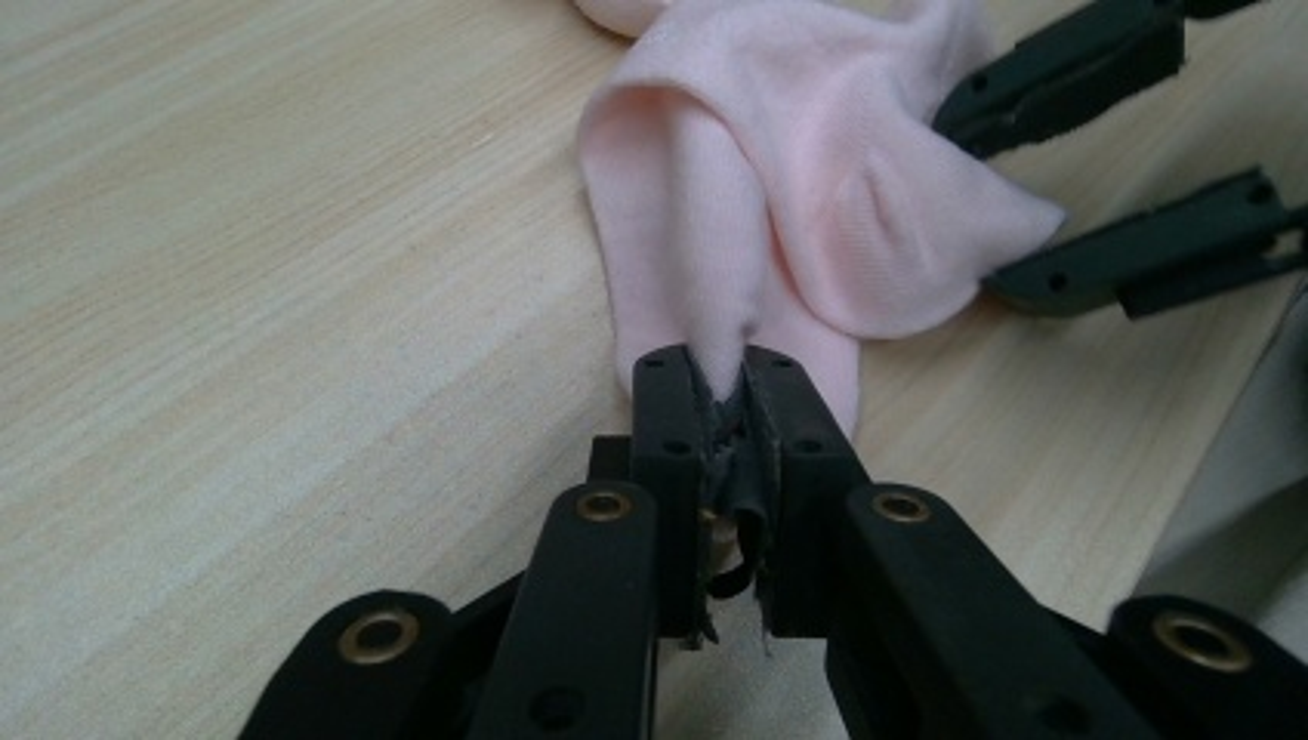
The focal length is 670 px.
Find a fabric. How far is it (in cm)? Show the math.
Location: (806, 226)
Endpoints: (596, 215), (1059, 215)
Size in the image = 1059 - 596 = 463 px
Actual size: about 7.6 cm
Distance = focal length * actual size / size in the image = 670 * 7.6 / 463 = 11.0 cm
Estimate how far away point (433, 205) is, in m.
0.131
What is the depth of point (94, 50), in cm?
14.0
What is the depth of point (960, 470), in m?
0.119
